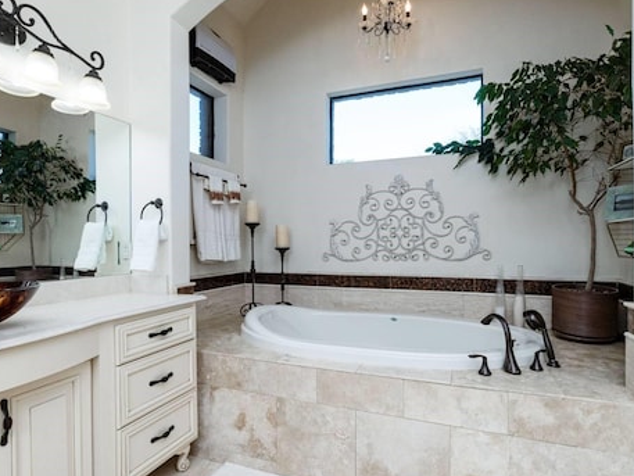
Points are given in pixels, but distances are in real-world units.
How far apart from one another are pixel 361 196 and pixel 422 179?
1.61 feet

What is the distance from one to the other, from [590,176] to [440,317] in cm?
134

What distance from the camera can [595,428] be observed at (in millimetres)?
1374

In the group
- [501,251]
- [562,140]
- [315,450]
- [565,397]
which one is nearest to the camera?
[565,397]

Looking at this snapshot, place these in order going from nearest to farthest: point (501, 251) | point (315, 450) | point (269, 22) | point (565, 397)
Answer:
1. point (565, 397)
2. point (315, 450)
3. point (501, 251)
4. point (269, 22)

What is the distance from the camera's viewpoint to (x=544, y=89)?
2.26 metres

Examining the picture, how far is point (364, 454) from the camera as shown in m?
1.67

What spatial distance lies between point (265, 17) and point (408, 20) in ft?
4.29

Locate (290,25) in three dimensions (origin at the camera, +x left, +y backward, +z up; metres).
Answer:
(0.23, -3.41, 1.84)

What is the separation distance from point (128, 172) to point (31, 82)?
23.6 inches

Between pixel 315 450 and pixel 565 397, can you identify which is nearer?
pixel 565 397

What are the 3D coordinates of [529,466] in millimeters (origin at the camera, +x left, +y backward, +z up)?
(-809, -1429, -875)

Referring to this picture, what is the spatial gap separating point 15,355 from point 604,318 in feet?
8.99

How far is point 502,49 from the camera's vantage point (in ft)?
9.18

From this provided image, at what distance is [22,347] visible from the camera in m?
1.14

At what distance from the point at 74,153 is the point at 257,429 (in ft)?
5.50

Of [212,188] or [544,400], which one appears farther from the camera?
[212,188]

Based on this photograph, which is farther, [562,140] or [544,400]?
[562,140]

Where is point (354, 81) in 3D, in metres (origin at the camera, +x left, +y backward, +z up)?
(-0.31, -3.19, 1.28)

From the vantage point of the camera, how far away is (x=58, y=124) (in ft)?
6.18

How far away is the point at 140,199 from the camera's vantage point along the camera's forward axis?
2202mm

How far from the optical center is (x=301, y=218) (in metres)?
3.32

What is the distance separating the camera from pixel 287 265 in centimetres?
334
